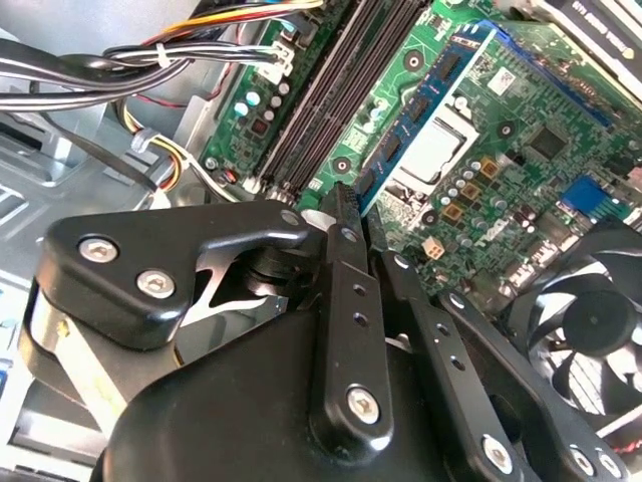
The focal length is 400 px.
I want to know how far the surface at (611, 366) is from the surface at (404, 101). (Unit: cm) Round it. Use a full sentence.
Between the surface at (611, 366) and the surface at (404, 101), the distance is 18 centimetres.
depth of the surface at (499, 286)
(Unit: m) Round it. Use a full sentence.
The surface at (499, 286) appears at a camera distance of 0.31 metres.
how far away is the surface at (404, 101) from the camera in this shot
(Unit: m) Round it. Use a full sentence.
In this image, the depth of the surface at (404, 101) is roughly 0.24 metres.
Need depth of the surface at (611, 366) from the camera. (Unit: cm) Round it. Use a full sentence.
Measured from the camera, the surface at (611, 366) is 19 centimetres away.
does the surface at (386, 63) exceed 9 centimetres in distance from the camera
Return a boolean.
true
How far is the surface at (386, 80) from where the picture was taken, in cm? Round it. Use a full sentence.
The depth of the surface at (386, 80) is 23 centimetres.
